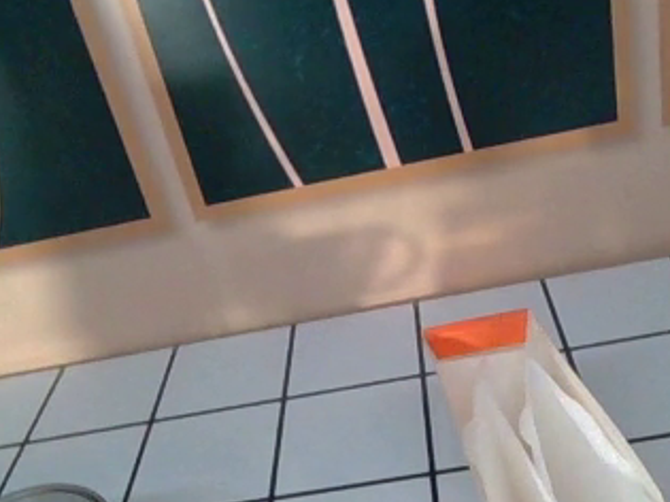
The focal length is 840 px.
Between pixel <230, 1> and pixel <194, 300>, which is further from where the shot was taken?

That would be pixel <194, 300>.

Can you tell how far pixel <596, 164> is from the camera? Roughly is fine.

62 cm from the camera.

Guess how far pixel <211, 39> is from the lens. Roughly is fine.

Estimated at 59 cm.

